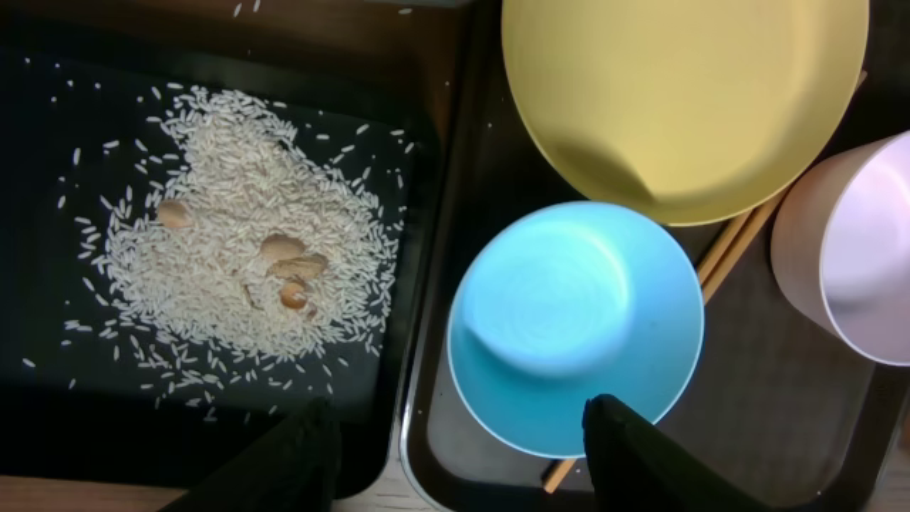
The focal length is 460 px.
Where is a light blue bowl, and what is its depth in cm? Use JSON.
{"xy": [576, 315], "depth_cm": 24.8}
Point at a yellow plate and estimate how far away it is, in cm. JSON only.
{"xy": [684, 94], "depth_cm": 24.0}
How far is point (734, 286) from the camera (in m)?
0.264
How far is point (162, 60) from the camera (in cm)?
20.7
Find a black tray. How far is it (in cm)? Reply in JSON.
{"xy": [785, 414], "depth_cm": 28.2}
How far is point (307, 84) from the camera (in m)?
0.218
